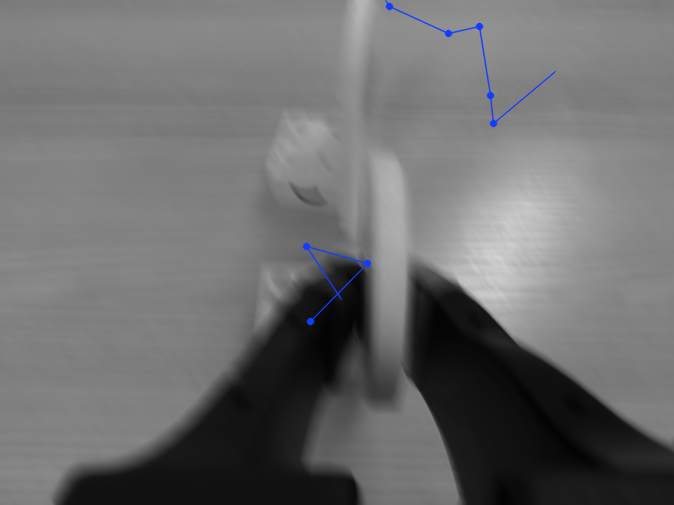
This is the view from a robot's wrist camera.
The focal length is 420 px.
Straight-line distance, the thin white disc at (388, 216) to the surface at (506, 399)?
55 mm
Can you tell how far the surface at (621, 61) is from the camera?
219 mm
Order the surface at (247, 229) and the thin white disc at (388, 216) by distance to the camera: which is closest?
The thin white disc at (388, 216)
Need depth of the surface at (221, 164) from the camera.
197 mm
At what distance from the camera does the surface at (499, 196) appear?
186 mm
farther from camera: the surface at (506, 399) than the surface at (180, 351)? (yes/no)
No
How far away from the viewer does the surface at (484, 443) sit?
101 mm
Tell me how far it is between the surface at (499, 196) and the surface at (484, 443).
118 mm
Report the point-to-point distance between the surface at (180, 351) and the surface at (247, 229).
58 mm
